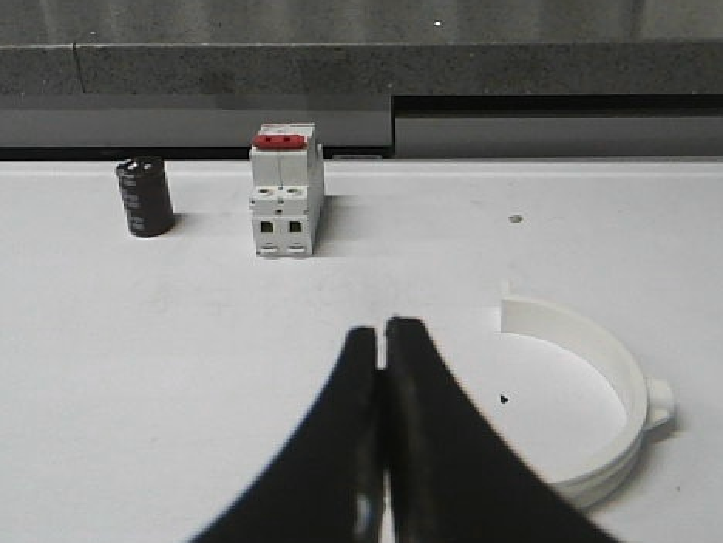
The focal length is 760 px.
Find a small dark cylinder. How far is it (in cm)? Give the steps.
Location: (144, 191)
Edges: (137, 157), (154, 235)
Size in the image = √((154 − 137)² + (235 − 157)²) = 80 px
Physical size ≈ 5.2 cm
Distance = focal length × physical size ÷ size in the image = 760 × 5.2 ÷ 80 = 49.4 cm
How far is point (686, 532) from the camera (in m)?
0.294
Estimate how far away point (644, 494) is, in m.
0.311
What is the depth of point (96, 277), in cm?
46.2
